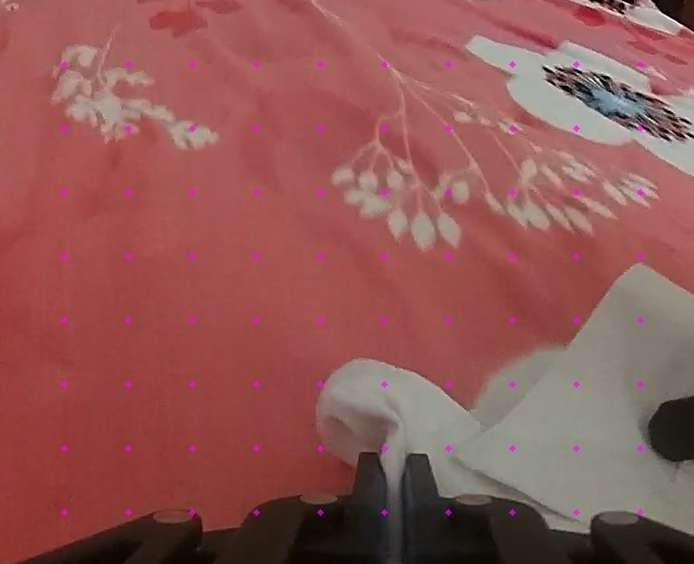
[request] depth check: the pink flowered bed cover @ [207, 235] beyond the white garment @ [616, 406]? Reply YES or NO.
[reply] YES
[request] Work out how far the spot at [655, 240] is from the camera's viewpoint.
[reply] approximately 31.5 cm
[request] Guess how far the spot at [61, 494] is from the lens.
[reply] approximately 17.1 cm
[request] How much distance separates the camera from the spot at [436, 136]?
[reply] approximately 37.1 cm
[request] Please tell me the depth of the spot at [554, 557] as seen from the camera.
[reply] approximately 7.8 cm
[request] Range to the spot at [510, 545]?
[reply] approximately 8.2 cm
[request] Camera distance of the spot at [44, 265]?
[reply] approximately 24.9 cm
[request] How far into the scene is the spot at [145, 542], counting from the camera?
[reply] approximately 8.6 cm
